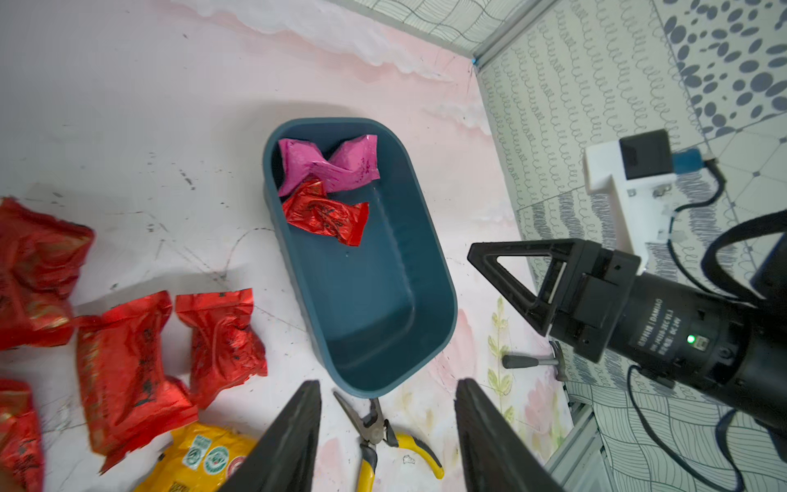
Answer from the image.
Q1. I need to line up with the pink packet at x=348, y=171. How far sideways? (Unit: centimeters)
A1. 4.0 cm to the left or so.

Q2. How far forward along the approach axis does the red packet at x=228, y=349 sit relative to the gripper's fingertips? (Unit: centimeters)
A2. 9.3 cm in the pointing direction.

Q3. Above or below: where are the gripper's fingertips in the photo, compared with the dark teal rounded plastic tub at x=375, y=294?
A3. In the photo, the gripper's fingertips are below the dark teal rounded plastic tub at x=375, y=294.

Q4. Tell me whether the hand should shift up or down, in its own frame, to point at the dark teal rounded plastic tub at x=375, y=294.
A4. Move down.

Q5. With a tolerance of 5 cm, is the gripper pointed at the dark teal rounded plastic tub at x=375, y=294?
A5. Nope

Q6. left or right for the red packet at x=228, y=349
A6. Left for the red packet at x=228, y=349.

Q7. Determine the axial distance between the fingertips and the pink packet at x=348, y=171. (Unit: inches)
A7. I'd say 8.5 in.

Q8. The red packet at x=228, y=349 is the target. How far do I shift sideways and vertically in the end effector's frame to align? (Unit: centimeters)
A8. You'd move 12.4 cm to the left and 8.0 cm down.

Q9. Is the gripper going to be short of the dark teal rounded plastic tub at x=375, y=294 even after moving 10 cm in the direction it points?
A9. Yep

